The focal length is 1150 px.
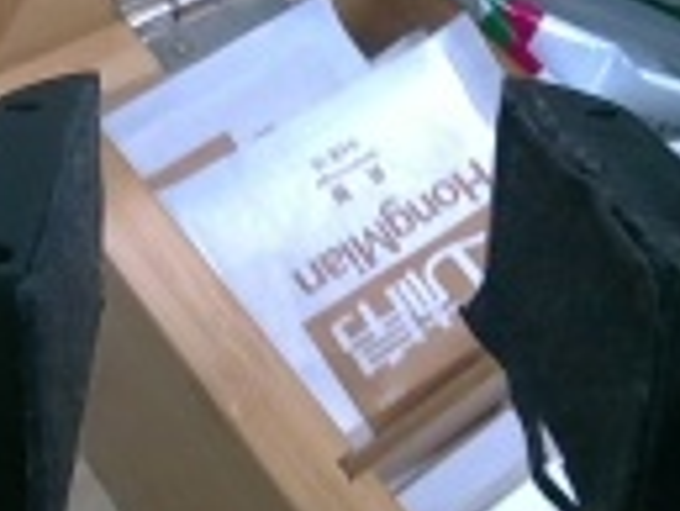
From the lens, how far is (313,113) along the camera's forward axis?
19.1 cm

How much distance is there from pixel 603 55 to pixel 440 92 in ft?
0.102

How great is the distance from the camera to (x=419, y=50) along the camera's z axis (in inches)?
7.80

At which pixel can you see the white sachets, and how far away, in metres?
(355,202), 0.186 metres

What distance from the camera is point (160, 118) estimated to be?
0.601ft

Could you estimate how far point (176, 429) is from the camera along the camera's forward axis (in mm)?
173

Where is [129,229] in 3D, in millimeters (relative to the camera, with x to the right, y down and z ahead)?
(-31, -4, 165)

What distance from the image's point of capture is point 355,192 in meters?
0.187

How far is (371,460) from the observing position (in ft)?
0.514

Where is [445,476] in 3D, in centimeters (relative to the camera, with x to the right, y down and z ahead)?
(1.5, 3.3, 18.2)

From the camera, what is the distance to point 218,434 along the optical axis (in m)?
0.160

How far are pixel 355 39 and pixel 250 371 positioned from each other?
0.250ft

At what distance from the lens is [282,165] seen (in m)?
0.186
